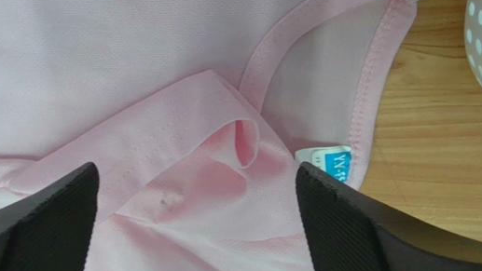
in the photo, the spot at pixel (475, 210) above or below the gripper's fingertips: Below
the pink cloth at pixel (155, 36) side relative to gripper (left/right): Left
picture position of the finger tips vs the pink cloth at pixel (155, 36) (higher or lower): Lower
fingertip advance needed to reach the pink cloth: 8 cm
